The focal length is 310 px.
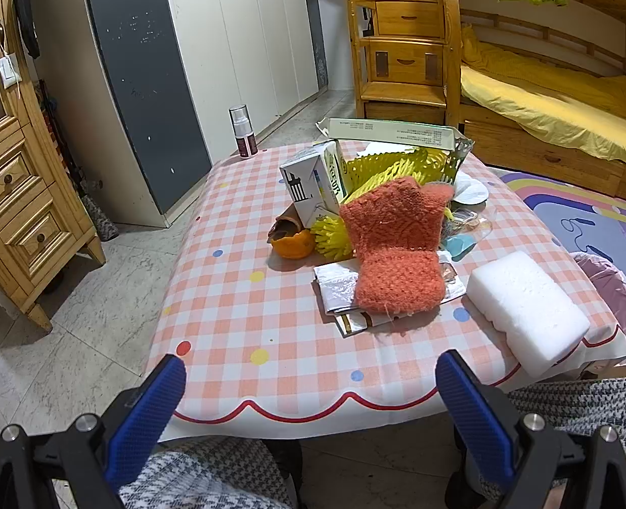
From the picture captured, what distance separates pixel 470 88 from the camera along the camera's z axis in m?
1.083

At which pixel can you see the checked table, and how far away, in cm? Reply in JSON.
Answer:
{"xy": [230, 315], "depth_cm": 26.2}

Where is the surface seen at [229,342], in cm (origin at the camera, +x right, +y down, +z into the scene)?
(-6.8, 7.1, 24.1)

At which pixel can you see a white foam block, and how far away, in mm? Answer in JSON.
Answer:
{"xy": [527, 308], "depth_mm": 191}

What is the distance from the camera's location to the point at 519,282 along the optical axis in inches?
8.29

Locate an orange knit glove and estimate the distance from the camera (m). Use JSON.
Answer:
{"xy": [395, 245], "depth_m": 0.252}

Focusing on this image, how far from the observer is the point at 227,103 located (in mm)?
1387

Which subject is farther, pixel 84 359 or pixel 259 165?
pixel 84 359

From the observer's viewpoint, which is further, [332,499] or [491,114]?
[491,114]

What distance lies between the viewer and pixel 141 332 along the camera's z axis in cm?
79.6

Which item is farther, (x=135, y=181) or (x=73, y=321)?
(x=135, y=181)

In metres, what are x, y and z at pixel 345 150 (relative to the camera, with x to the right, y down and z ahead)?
(0.053, -0.173, 0.498)

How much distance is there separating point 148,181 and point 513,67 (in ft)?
7.740

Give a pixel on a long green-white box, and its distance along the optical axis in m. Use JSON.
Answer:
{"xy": [392, 131], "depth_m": 0.301}

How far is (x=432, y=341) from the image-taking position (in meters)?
0.218

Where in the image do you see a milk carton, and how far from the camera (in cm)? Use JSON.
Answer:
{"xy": [311, 184], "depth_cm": 26.7}

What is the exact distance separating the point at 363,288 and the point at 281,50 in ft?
6.681

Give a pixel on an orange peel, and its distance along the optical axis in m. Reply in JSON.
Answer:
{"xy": [292, 243], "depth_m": 0.286}

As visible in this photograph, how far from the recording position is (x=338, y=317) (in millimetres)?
242

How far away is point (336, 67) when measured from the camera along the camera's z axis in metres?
2.463

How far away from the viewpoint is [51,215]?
2.605ft

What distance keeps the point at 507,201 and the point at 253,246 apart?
1.065ft

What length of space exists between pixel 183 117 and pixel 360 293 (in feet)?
4.017
